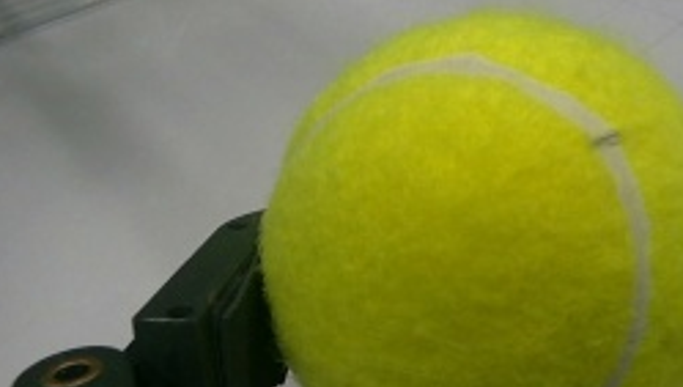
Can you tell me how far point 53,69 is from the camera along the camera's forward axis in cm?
25.7

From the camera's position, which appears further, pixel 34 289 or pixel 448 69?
pixel 34 289

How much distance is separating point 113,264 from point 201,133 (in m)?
0.060

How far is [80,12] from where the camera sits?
0.960ft

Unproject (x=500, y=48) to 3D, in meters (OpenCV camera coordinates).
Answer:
(0.017, -0.016, 0.063)

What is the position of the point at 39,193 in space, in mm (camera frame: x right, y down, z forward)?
(-92, 1, 202)

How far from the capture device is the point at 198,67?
0.251 metres

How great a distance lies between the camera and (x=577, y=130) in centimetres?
5.3

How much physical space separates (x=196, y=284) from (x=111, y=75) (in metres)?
0.194

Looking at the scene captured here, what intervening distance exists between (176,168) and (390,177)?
0.524ft

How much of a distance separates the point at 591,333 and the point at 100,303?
0.145 m

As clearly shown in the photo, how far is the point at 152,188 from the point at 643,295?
6.77 inches

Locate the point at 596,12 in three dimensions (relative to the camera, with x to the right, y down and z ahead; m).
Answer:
(0.115, -0.082, 0.261)

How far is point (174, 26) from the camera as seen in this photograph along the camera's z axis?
277 mm

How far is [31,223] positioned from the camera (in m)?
0.192

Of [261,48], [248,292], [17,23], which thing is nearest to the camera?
[248,292]

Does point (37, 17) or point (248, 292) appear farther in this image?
point (37, 17)

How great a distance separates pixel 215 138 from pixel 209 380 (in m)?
0.153

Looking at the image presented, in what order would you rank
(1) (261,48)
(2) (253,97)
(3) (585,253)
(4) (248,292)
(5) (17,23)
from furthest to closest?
(5) (17,23) → (1) (261,48) → (2) (253,97) → (4) (248,292) → (3) (585,253)

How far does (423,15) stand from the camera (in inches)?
10.62

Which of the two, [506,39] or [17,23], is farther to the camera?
[17,23]

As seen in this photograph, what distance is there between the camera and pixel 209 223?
185 mm

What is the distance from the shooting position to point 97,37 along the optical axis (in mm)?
275
